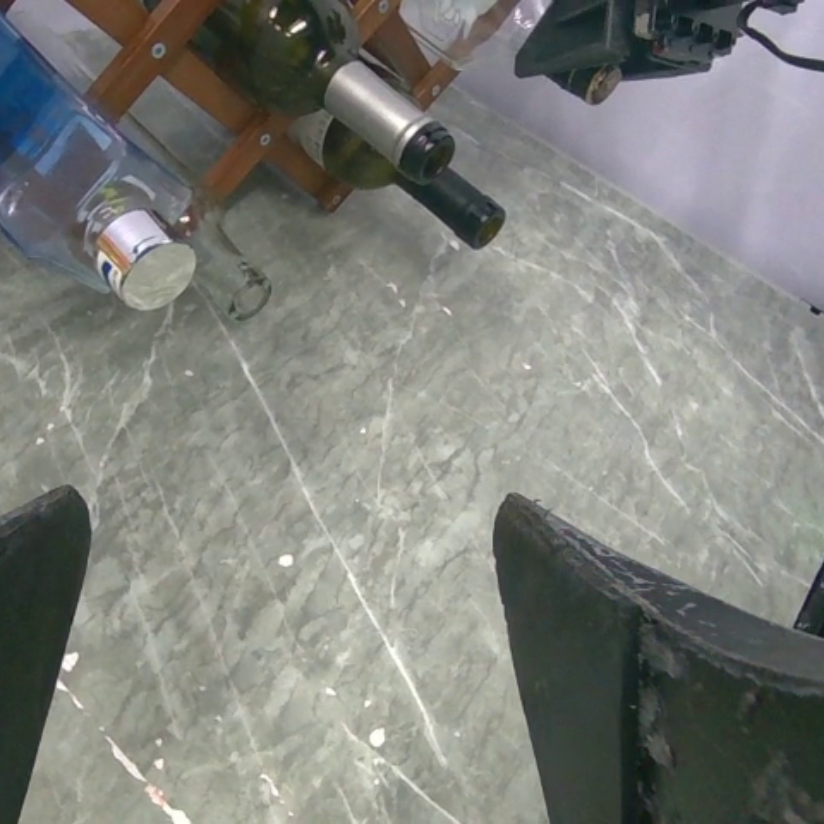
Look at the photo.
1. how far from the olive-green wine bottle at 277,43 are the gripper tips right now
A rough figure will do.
~12 inches
